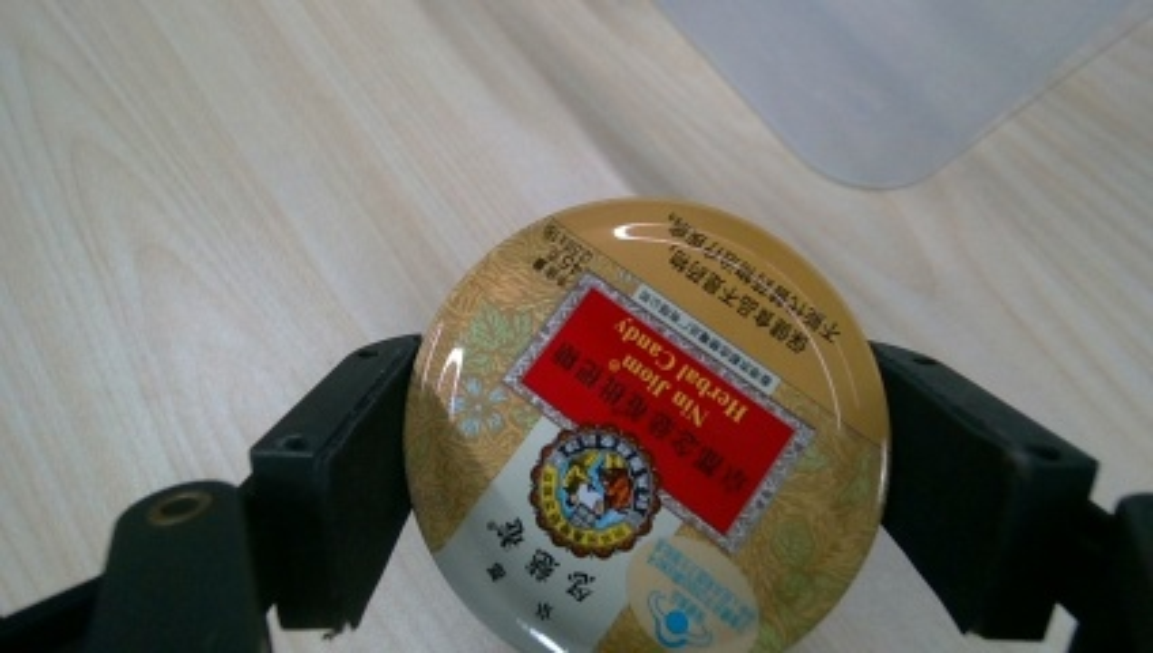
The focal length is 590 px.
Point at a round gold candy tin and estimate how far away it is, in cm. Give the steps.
Position in the image: (645, 428)
Edge pixels: (406, 424), (887, 424)
Apparent size = 887 - 406 = 481 px
Real size ≈ 6.0 cm
Depth = focal length * real size / apparent size = 590 * 6.0 / 481 = 7.4 cm
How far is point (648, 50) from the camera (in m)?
0.184
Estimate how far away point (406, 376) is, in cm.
8.3
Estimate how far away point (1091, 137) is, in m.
0.176
